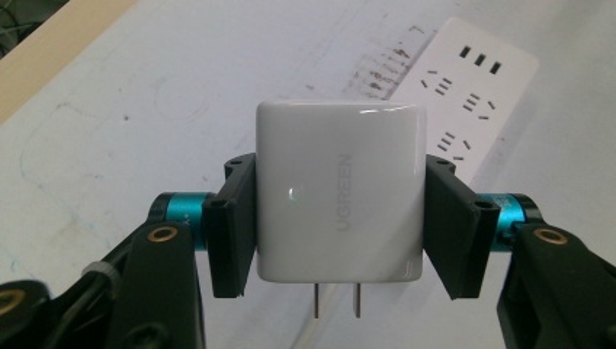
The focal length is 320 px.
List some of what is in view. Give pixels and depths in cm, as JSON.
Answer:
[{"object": "white UGREEN charger", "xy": [339, 197], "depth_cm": 9.2}]

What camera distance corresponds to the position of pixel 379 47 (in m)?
0.307

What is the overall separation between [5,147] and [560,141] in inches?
19.26

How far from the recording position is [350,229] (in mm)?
93

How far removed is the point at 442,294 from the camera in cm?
23.3

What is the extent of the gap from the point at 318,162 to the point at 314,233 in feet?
0.069

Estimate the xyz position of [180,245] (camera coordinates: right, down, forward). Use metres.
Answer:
(-0.028, 0.015, 0.069)

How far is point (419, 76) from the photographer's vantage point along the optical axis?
0.859 ft

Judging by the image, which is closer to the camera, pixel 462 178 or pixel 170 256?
pixel 170 256

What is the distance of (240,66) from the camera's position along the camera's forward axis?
304mm

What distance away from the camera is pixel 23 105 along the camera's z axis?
0.967ft

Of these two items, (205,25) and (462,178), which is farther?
(205,25)

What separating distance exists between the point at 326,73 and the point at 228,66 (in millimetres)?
94

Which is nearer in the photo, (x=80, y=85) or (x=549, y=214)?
(x=549, y=214)

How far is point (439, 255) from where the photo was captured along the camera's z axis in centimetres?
8.9

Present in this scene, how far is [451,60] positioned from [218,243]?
0.261 metres

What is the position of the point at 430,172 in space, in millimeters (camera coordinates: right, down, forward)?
(37, -1, 94)

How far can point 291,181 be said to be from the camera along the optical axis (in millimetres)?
93
